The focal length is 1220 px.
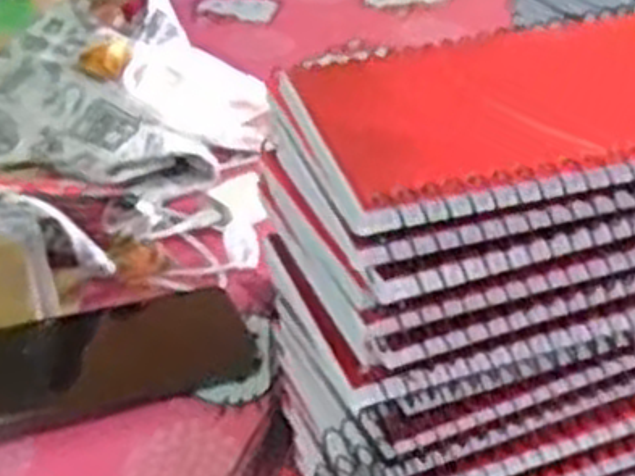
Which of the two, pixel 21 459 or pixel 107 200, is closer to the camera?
pixel 21 459

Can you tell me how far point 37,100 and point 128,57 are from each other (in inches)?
2.72

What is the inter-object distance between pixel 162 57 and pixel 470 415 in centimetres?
55.5

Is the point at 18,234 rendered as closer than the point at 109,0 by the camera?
Yes

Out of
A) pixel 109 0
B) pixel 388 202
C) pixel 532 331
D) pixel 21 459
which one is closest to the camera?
pixel 388 202

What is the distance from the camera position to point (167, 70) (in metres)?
0.846

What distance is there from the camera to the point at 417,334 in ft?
1.052

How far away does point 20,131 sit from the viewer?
0.831 meters

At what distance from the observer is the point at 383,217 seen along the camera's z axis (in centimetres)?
29.8

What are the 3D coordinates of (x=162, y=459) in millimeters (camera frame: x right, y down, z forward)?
(-81, 115, 635)

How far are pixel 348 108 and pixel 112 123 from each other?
0.518 meters

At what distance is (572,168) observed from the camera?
307 mm

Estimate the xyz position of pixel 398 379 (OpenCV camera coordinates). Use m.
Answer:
(0.022, 0.039, 0.329)

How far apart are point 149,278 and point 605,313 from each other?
1.444 ft

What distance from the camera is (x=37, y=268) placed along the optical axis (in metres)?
0.691

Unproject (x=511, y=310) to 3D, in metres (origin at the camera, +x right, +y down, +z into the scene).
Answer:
(0.052, 0.020, 0.327)

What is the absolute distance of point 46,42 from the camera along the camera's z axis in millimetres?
881

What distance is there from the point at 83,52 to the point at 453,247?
1.941ft

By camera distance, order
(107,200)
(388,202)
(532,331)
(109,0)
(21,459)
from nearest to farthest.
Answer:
(388,202) < (532,331) < (21,459) < (107,200) < (109,0)

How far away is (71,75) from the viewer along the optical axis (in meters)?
0.851

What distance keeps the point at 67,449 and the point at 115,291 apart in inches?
4.86

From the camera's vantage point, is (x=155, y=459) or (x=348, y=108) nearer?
(x=348, y=108)

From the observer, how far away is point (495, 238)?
1.016 feet
